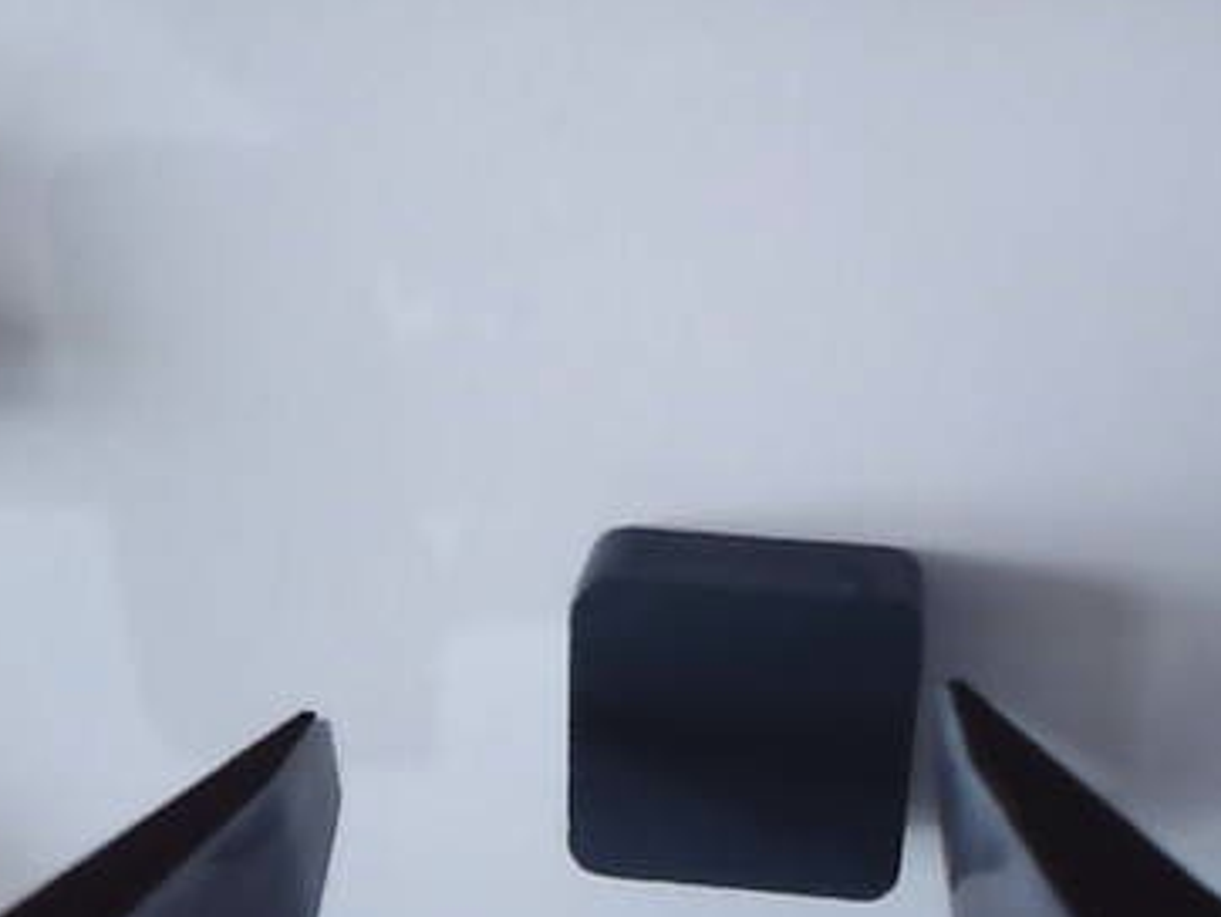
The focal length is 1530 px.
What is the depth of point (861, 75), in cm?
13.2
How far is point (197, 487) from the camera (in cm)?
15.2
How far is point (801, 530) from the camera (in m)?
0.148
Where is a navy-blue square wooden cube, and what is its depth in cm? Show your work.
Pixel: (743, 669)
Edge pixels: (725, 884), (754, 538)
Size in pixels = √((754 − 725)² + (884 − 538)²) = 347 px
Physical size ≈ 3.3 cm
Depth = focal length × physical size / size in pixels = 1530 × 3.3 / 347 = 14.6 cm
